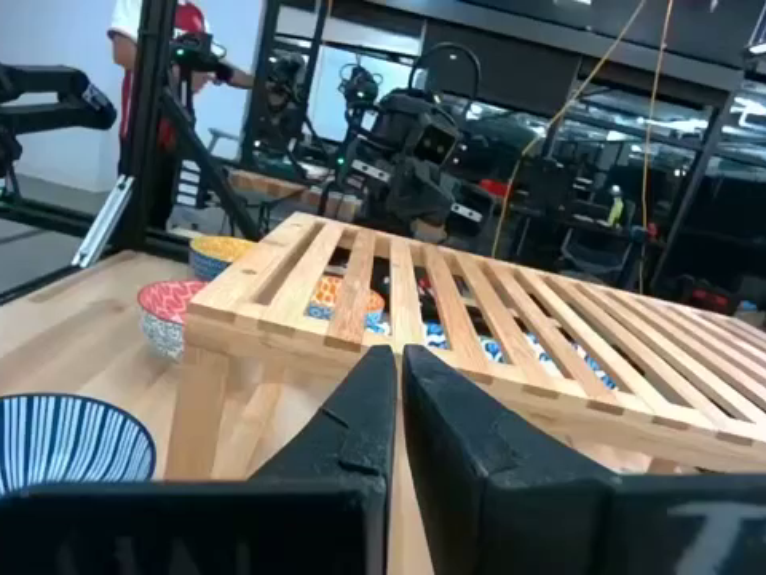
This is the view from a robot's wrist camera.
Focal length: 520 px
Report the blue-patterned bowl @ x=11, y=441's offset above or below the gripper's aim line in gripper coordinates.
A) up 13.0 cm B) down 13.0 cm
B
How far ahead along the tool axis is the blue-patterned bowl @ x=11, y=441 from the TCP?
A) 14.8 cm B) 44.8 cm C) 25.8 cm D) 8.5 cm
A
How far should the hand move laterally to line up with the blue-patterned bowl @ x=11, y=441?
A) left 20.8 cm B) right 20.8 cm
A
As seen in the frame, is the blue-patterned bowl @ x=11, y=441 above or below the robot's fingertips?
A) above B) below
B
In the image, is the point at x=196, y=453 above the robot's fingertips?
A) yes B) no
B
